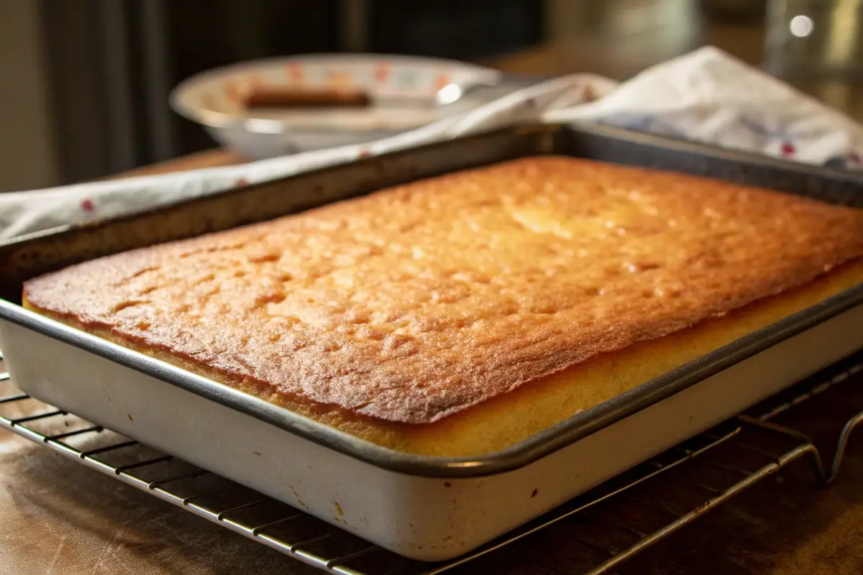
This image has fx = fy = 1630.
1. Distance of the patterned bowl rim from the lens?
Approx. 102.6 centimeters.
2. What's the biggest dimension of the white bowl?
Approx. 22.9 centimeters.
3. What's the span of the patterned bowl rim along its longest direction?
Approx. 22.1 centimeters.
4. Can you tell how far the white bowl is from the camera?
Approx. 108.4 centimeters.
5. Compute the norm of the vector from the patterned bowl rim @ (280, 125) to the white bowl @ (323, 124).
Approx. 6.4 centimeters.
